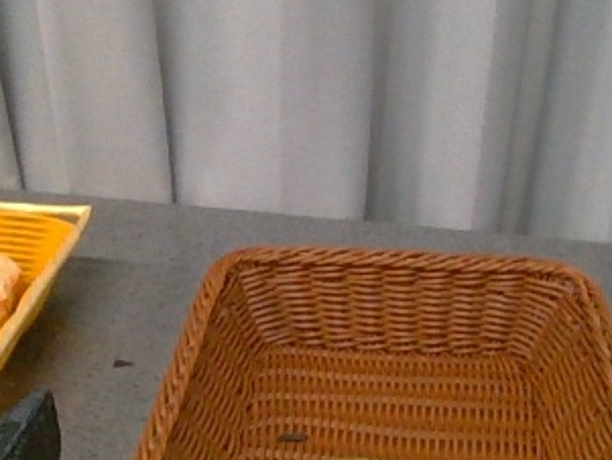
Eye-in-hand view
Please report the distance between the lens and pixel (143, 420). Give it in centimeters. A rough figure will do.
around 49 cm

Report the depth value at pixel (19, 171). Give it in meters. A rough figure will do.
around 0.74 m

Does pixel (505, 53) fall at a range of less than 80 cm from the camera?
yep

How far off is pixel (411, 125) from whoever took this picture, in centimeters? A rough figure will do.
around 67 cm

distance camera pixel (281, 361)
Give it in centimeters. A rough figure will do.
around 52 cm

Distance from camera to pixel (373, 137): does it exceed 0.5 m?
yep

